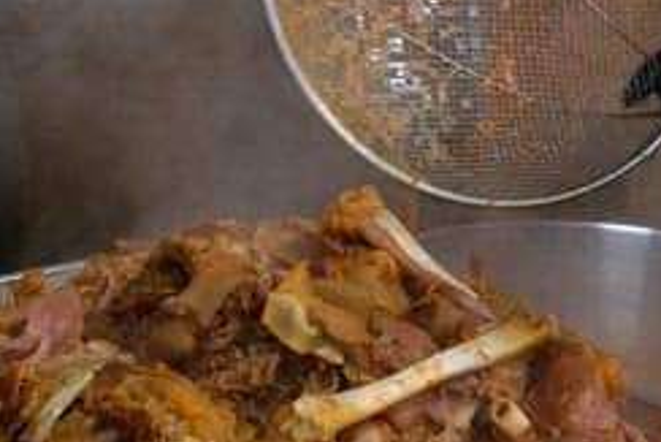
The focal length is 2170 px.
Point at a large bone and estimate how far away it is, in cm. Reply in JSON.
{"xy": [415, 378], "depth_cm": 142.8}
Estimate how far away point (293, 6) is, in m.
1.590
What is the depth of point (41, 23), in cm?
166.7
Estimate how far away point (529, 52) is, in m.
1.711
